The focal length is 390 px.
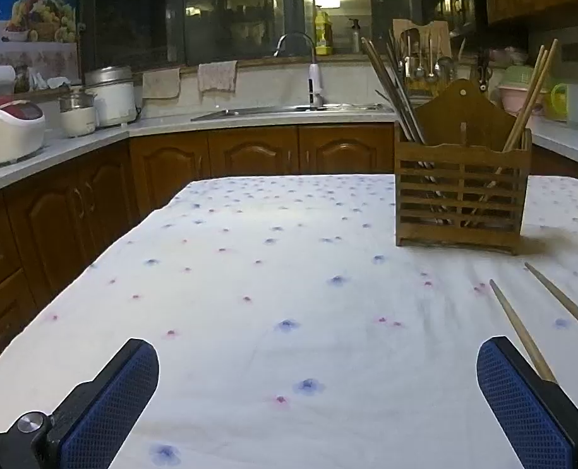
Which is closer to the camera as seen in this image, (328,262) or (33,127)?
(328,262)

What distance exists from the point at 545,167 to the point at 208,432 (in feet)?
3.354

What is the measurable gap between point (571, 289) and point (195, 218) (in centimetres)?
47.1

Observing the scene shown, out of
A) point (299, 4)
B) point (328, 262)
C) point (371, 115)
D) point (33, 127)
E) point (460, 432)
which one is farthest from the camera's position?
point (299, 4)

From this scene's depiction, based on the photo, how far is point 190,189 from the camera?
27.56 inches

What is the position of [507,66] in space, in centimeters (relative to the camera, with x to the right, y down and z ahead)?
(110.3, -86.1, 163.1)

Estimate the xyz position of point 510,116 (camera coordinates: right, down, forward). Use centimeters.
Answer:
(25.1, -13.6, 38.0)

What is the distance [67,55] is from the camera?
1872mm

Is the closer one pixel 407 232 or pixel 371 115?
pixel 407 232

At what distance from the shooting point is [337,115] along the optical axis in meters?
1.361

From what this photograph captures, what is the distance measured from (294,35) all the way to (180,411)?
191.9 centimetres

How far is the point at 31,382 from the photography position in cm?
22.6

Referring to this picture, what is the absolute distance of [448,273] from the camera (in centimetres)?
35.3

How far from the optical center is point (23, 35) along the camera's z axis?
1462mm

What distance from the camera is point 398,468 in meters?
0.168

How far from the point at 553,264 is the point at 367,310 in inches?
8.69

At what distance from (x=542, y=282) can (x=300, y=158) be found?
3.908 feet

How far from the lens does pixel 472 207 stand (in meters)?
0.377

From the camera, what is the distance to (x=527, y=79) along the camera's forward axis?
4.794ft

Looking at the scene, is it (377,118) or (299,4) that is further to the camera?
(299,4)

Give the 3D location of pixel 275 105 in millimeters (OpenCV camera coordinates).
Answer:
(-72, -650, 1890)

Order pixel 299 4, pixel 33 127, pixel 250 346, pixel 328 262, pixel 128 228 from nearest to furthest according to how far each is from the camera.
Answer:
pixel 250 346
pixel 328 262
pixel 33 127
pixel 128 228
pixel 299 4

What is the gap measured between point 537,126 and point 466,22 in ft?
3.501
